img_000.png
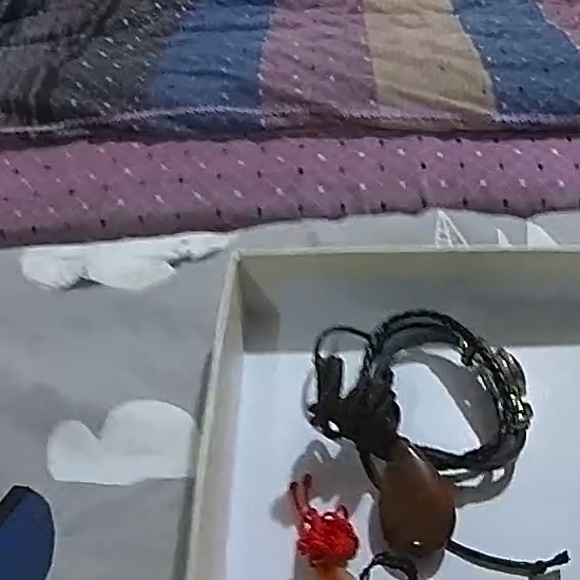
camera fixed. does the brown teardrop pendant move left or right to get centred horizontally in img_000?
Left.
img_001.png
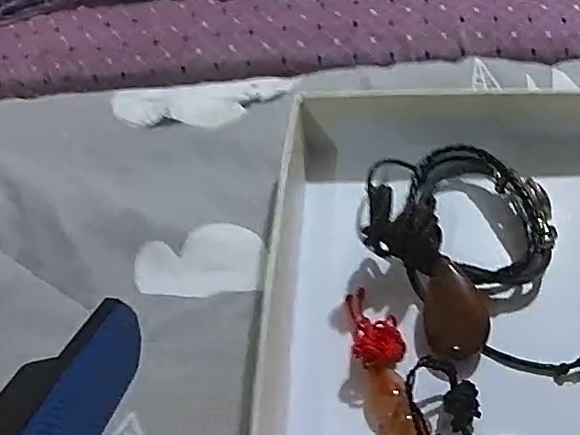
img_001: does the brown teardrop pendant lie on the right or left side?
Right.
